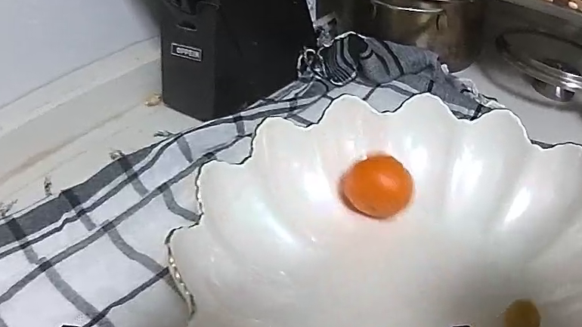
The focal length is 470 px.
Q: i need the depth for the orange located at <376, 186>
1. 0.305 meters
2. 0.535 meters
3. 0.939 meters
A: 1
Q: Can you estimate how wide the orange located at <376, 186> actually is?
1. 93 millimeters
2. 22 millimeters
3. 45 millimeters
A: 3
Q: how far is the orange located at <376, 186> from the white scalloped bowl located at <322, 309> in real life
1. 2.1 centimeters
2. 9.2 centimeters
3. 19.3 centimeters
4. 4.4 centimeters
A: 2
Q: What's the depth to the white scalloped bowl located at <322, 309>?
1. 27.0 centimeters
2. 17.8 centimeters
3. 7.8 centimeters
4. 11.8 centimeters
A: 1
